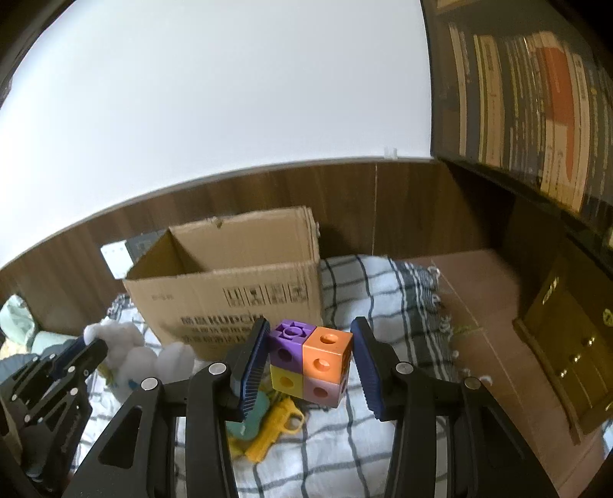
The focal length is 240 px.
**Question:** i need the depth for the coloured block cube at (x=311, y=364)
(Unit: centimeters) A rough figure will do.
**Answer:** ~10cm

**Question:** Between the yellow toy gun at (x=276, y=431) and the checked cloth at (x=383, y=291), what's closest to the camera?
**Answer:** the yellow toy gun

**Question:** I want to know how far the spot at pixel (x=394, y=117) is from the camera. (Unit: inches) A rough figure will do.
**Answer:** ~14in

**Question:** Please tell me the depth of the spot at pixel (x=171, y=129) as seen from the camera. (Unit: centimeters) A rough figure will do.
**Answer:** ~32cm

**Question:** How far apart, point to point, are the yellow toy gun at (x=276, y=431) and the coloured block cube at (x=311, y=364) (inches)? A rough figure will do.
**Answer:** ~7in

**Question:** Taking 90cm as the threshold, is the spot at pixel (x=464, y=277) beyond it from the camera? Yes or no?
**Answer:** no

